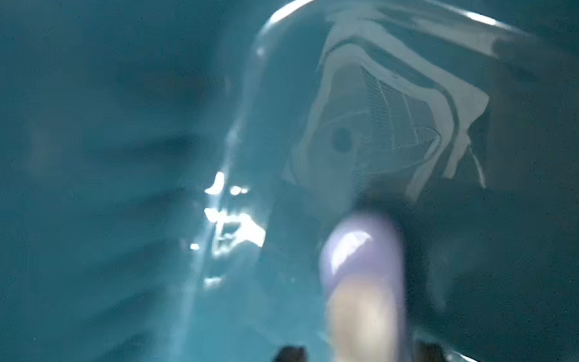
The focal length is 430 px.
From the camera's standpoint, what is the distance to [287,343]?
12.4 cm

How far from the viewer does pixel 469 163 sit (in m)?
0.09

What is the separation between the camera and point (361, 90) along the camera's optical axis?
95mm

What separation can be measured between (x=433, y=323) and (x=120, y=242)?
2.92 inches

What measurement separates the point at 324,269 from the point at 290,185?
0.02m

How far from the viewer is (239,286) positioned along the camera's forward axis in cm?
12.8

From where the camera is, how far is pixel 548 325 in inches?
3.48

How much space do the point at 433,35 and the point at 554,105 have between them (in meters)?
0.03

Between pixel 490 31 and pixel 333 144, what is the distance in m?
0.04

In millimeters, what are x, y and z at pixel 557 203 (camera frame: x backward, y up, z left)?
(-82, -5, -55)

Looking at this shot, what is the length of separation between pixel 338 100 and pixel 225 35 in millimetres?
29

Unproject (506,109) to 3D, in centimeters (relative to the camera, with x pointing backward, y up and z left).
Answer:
(-8.2, 1.3, -4.4)

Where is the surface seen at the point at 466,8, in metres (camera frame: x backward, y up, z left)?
(-0.079, 0.032, -0.036)

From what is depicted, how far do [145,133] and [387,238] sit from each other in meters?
0.06

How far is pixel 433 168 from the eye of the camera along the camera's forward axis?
0.09 meters

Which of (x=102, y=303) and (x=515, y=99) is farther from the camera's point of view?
(x=102, y=303)

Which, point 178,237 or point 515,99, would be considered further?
point 178,237

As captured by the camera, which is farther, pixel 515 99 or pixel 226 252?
pixel 226 252

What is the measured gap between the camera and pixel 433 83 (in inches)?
3.43

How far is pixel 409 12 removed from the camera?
85mm

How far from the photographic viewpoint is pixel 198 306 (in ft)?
0.45
